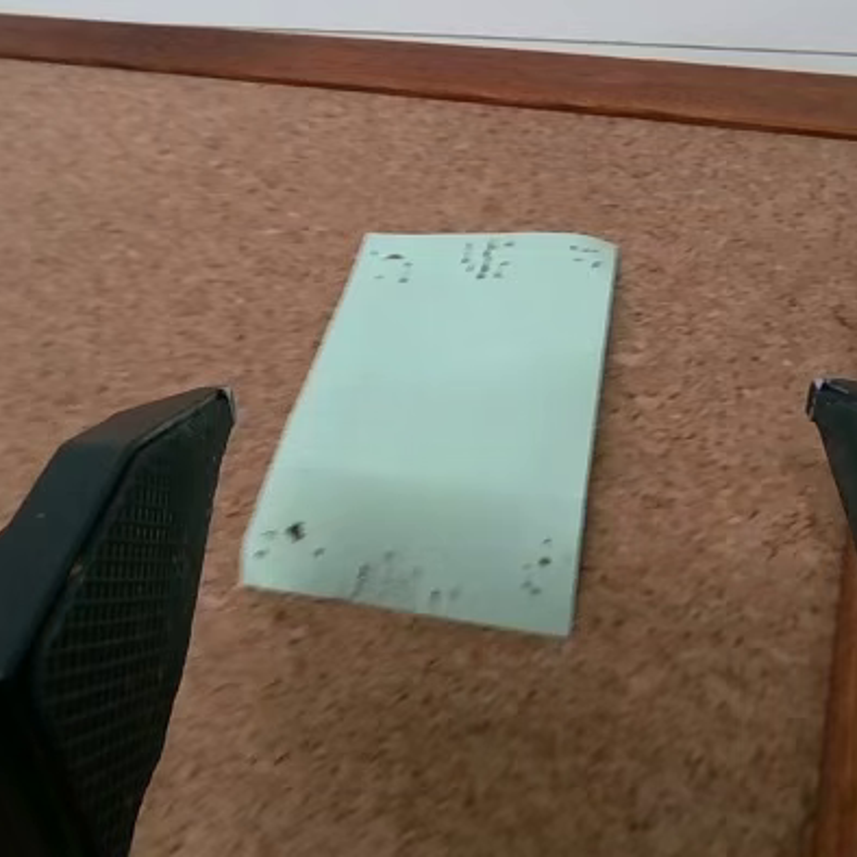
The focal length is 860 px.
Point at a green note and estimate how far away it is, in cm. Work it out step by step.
Pixel: (444, 427)
Edges: (296, 401), (594, 439)
Apparent size = sqrt((594 - 296)^2 + (439 - 401)^2) = 300 px
Actual size ≈ 5.0 cm
Depth = focal length * actual size / apparent size = 860 * 5.0 / 300 = 14.3 cm
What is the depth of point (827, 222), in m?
0.15
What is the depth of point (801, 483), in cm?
12.3
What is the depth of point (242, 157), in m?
0.19
